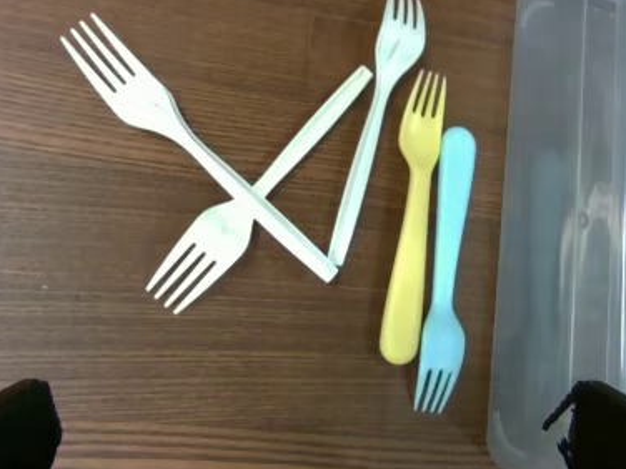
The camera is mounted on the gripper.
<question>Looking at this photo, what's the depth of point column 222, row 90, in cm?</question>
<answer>I'd say 27.7 cm.</answer>
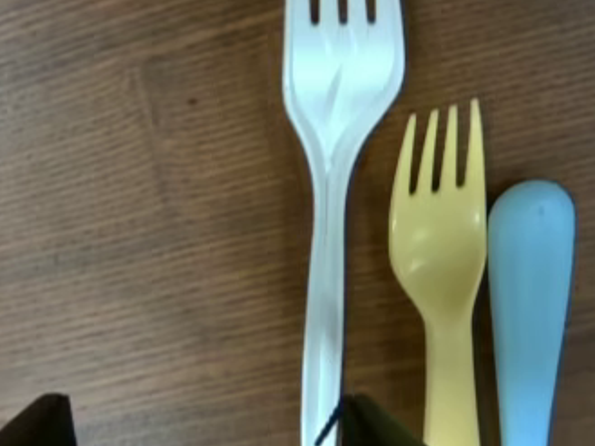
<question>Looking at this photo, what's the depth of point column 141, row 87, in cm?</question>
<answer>I'd say 14.6 cm.</answer>
